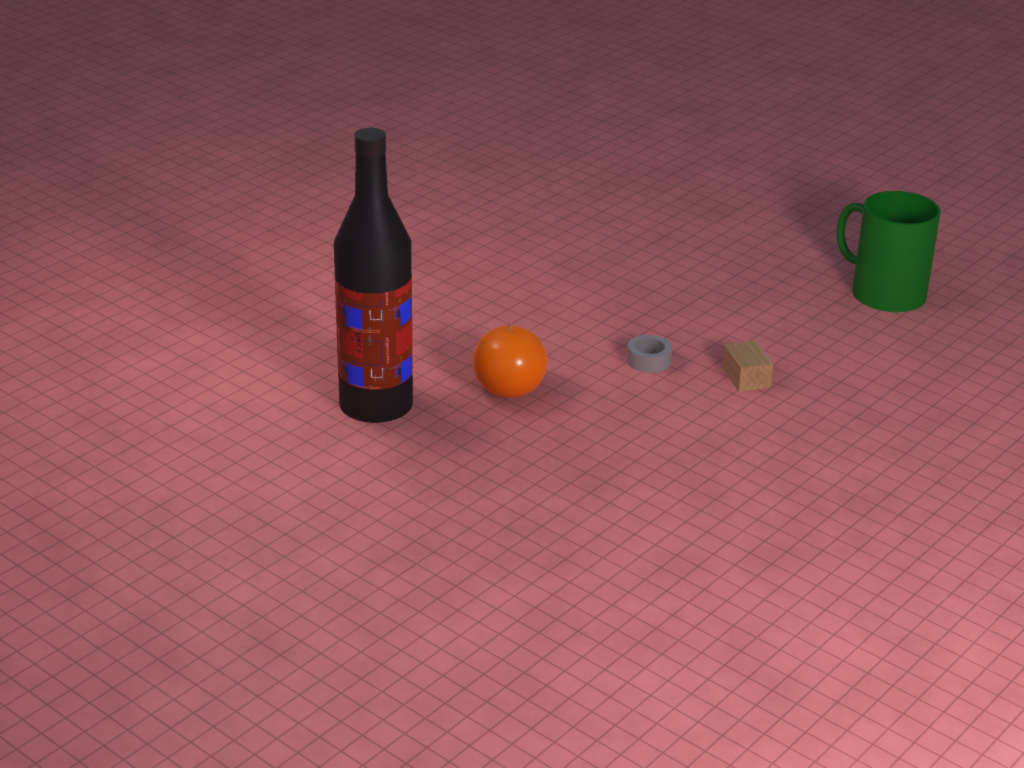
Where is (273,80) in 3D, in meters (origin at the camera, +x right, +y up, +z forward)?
(-0.339, 0.431, 2.600)

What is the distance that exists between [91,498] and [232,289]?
1.370 ft

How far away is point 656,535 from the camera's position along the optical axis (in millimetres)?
1704

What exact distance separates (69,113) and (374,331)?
2.921 ft

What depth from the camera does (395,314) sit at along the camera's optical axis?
5.898ft

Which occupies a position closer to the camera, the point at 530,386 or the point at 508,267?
the point at 530,386

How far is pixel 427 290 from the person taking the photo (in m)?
2.091

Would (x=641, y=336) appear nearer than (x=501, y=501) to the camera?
No

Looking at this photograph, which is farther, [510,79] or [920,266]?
[510,79]

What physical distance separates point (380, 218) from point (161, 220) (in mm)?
561

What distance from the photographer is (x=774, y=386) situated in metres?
1.931

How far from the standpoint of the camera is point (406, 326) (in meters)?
1.819

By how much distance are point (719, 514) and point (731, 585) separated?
0.354 ft

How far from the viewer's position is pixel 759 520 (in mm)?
1728

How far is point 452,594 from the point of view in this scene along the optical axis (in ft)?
5.329

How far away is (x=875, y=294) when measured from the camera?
2.067 metres

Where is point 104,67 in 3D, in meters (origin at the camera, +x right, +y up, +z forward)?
(-0.585, 0.454, 2.627)
